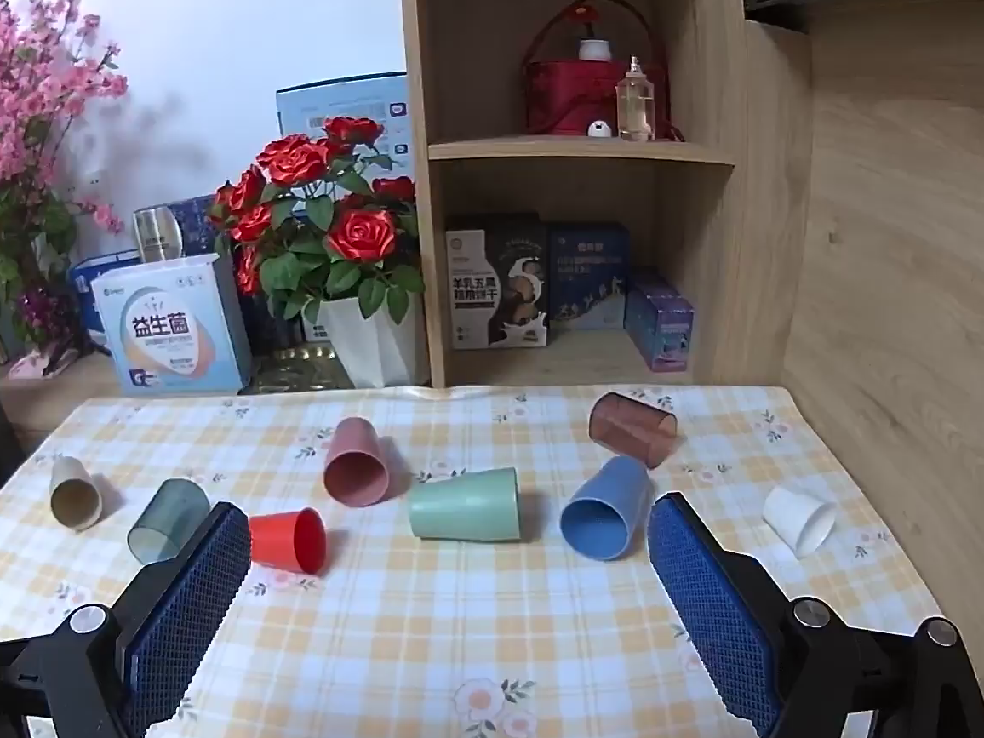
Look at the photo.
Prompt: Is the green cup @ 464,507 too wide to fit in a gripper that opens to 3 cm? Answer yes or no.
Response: yes

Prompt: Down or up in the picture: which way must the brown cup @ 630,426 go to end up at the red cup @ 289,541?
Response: down

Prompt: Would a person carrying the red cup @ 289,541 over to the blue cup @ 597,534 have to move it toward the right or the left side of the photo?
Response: right

